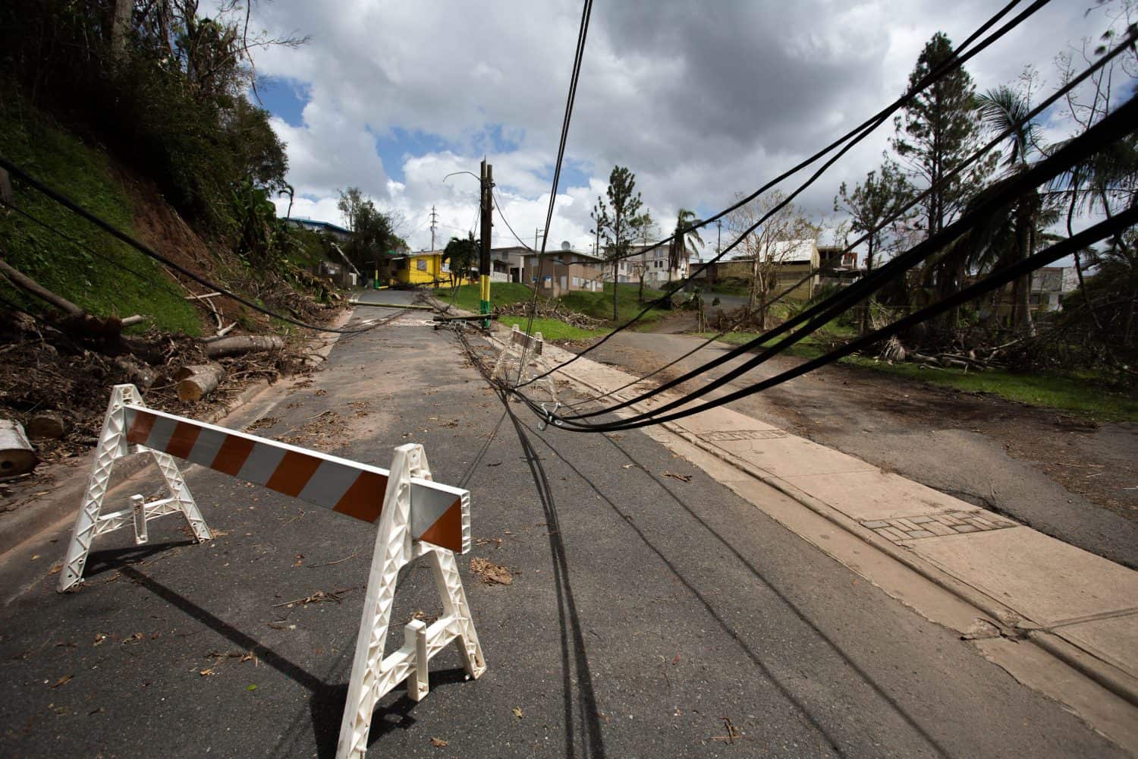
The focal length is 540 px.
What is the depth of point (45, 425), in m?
4.988
